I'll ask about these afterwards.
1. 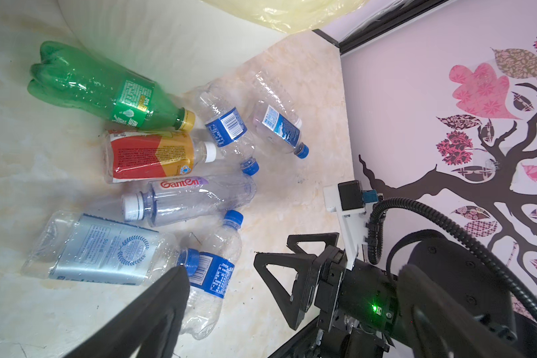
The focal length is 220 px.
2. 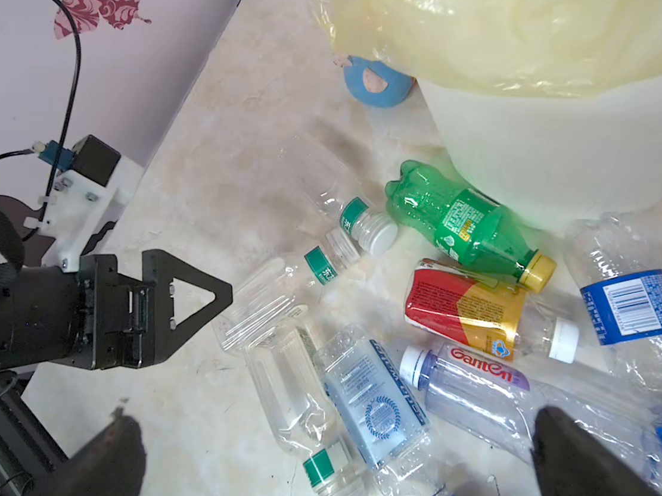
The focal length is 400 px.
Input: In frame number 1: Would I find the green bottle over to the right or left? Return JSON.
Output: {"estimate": "left"}
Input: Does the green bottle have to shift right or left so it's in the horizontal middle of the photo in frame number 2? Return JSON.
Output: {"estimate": "left"}
